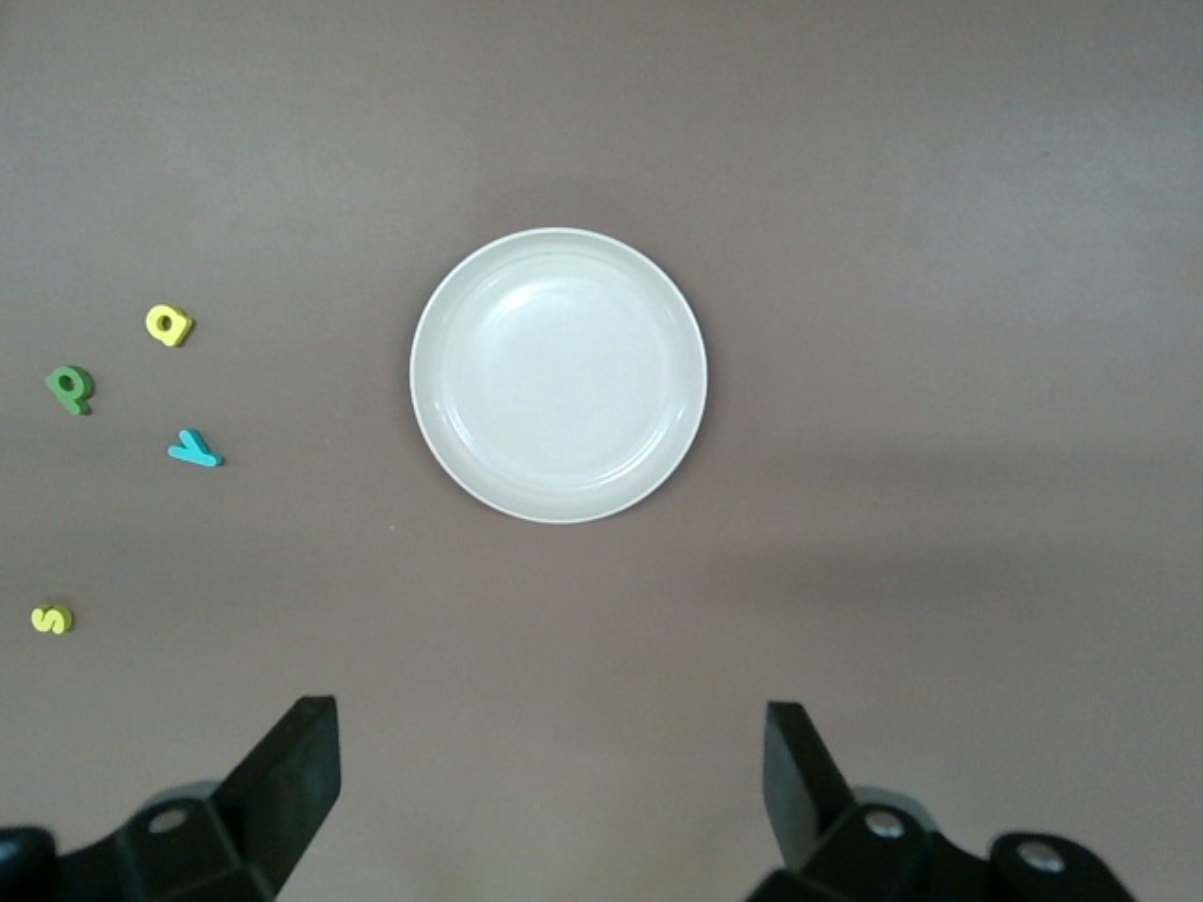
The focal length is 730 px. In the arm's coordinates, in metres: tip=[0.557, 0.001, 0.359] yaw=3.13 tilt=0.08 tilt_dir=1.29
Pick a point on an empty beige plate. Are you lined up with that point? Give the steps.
Empty beige plate: pixel (557, 374)
Going straight down, the gripper lands at: (595, 442)
Gap right in the image ≈ -0.026 m
Gap up in the image ≈ 0.049 m
Image right, in the arm's axes = (cos(yaw), sin(yaw)) = (cos(3.13), sin(3.13)) = (-1.000, 0.012)
Image up, in the arm's axes = (-sin(yaw), cos(yaw)) = (-0.012, -1.000)
Move = gap right · image right + gap up · image up = -0.026 · (-1.000, 0.012) + 0.049 · (-0.012, -1.000) = (0.025, -0.049) m
Goal = tip + move = (0.557, 0.001) + (0.025, -0.049) = (0.582, -0.048) m
Length of the move = √(0.025² + (-0.049)²) = 0.055 m
Lined up (within 0.02 m)? 0.055 ≥ 0.02, so no
